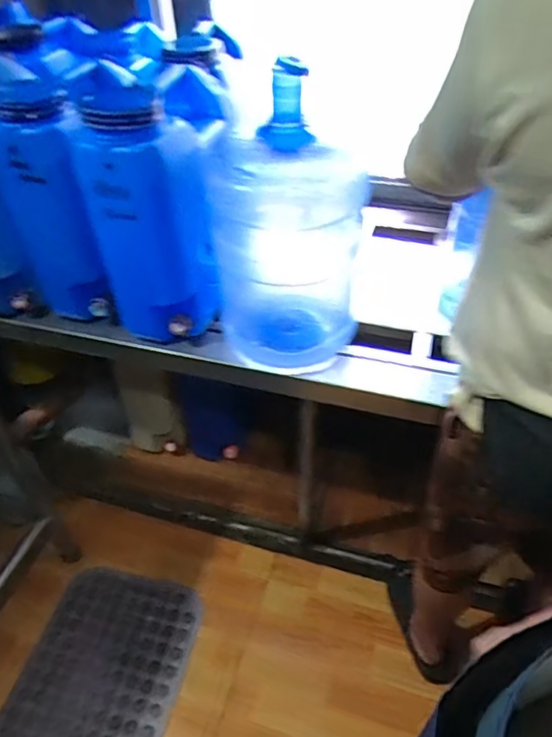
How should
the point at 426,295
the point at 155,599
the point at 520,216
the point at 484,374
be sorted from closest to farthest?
1. the point at 520,216
2. the point at 484,374
3. the point at 155,599
4. the point at 426,295

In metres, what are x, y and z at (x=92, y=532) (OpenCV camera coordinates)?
(-0.477, 0.426, 1.411)

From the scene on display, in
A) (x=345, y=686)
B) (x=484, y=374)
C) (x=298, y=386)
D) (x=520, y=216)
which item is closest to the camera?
(x=520, y=216)

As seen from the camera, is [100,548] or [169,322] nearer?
[169,322]

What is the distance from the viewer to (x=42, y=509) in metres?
1.25

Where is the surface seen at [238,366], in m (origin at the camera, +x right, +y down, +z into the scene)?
(-0.071, -0.003, 1.010)

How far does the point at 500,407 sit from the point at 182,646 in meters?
0.97

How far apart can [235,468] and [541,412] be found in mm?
1128

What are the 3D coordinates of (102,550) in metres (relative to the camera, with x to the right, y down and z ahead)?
(-0.447, 0.468, 1.395)

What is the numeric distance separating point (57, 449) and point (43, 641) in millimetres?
579

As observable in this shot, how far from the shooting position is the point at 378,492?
56.38 inches

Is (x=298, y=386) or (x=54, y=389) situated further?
(x=54, y=389)

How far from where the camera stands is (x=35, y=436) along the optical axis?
5.345ft

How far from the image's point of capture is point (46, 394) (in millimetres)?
1586

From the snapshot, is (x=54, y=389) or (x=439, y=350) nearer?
(x=439, y=350)

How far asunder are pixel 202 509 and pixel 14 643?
1.735 ft

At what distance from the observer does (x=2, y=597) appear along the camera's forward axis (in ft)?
4.21

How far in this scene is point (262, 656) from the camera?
1.21m

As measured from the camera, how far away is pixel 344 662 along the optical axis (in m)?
1.19

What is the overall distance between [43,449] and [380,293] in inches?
43.40

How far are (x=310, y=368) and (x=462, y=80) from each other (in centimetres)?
61.1

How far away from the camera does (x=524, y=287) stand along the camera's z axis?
1.709ft

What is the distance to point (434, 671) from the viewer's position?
1154mm
